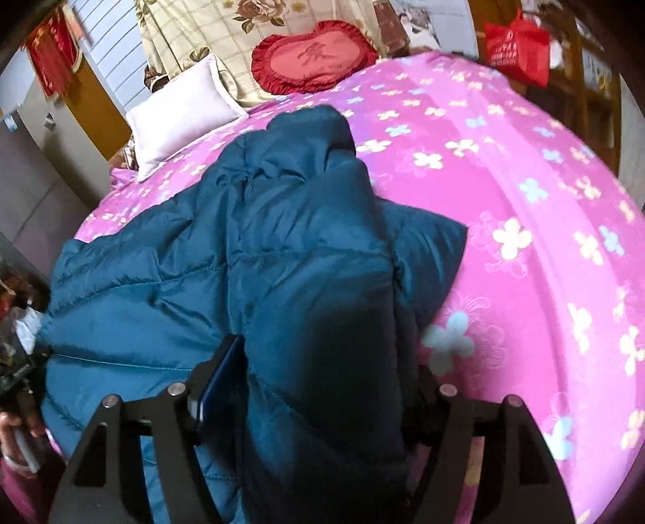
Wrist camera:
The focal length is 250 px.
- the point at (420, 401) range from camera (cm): 7.1
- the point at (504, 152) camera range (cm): 20.4
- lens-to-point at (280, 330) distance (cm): 7.4
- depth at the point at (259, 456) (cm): 6.4
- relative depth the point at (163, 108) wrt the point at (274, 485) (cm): 53.3
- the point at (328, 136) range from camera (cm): 13.0
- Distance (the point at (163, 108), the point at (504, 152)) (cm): 93.6
